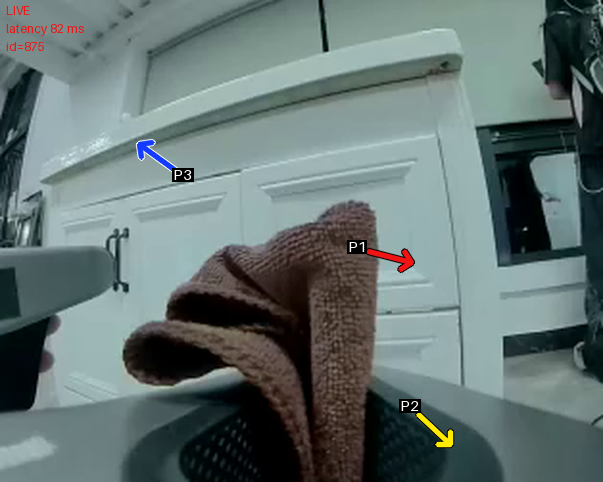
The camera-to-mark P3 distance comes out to 524 millimeters.
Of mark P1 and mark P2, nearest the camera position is mark P2.
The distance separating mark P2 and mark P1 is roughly 310 millimeters.
